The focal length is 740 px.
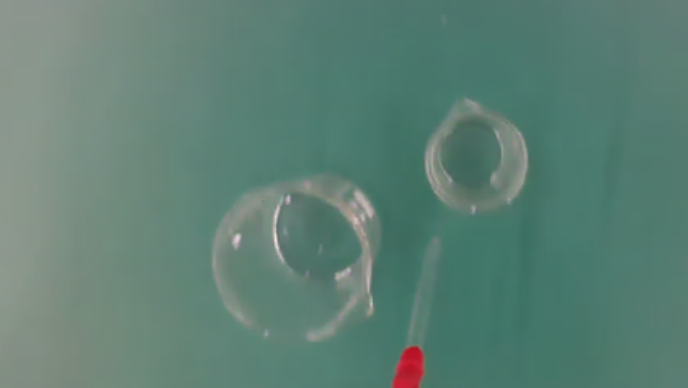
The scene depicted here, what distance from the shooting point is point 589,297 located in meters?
0.490

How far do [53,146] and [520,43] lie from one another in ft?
1.074

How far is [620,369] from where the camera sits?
49.1 centimetres

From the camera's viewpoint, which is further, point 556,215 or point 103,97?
point 103,97

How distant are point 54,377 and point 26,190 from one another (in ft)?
0.439

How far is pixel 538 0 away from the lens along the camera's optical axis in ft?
1.576

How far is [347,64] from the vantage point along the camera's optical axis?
50.1 centimetres

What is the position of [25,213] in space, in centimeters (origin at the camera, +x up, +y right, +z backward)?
(-1.4, -22.1, -54.0)

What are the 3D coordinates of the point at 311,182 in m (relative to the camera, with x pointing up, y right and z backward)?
(0.008, -0.022, -0.509)

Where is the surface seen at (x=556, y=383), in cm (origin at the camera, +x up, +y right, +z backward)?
(-13.1, 14.7, -49.8)

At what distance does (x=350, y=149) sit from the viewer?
0.504m

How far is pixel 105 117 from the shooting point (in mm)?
527

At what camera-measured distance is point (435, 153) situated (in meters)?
0.489

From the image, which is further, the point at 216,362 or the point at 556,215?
the point at 216,362

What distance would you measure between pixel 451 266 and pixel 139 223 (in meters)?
0.219

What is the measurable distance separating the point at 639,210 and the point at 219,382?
1.033 feet

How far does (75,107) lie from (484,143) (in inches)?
11.05

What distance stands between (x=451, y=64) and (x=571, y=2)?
87 millimetres

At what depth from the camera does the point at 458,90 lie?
0.492 m

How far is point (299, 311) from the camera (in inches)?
20.40

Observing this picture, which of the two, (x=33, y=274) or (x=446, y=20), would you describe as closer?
(x=446, y=20)
